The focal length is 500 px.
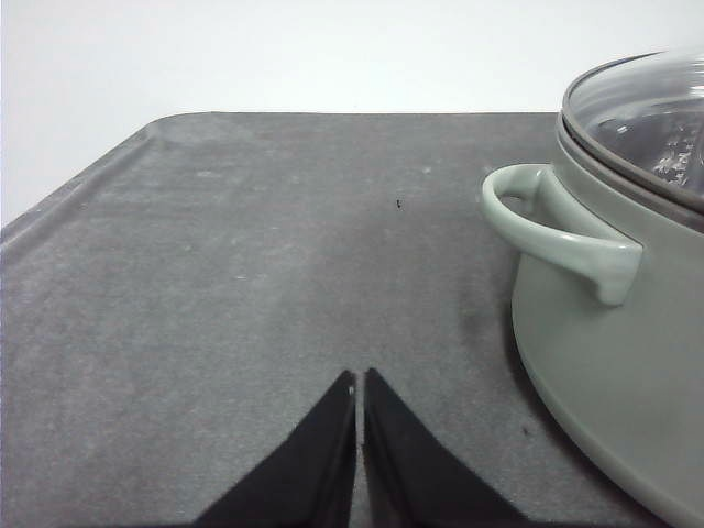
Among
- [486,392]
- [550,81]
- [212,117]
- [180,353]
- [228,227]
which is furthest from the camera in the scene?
[212,117]

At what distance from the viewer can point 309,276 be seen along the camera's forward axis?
377mm

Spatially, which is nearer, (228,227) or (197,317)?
(197,317)

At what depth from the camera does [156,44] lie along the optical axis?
0.682 metres

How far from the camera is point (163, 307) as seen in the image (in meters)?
0.349

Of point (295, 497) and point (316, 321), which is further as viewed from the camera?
point (316, 321)

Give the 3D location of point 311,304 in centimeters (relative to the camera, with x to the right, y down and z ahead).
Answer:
(-3.8, 2.9, 34.9)

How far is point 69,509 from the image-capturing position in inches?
8.87

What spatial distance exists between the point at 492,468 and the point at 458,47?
577 mm

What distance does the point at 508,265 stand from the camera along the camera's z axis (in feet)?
1.260

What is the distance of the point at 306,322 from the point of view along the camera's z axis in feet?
1.090

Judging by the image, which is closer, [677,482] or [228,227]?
[677,482]

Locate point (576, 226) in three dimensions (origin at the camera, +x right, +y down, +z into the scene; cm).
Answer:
(7.9, -1.4, 18.8)

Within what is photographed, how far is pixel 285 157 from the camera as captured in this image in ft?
1.932

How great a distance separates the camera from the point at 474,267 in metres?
0.382

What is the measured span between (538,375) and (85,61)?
73.7 centimetres

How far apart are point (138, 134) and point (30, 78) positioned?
0.195m

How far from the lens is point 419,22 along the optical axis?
25.63 inches

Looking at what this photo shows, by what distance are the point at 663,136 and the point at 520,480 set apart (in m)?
0.208

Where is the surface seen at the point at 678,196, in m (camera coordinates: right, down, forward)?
(0.095, -0.020, 0.153)

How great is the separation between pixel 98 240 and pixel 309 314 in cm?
21.7

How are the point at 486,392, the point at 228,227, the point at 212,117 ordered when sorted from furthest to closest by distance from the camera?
1. the point at 212,117
2. the point at 228,227
3. the point at 486,392

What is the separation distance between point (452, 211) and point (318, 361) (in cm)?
22.1
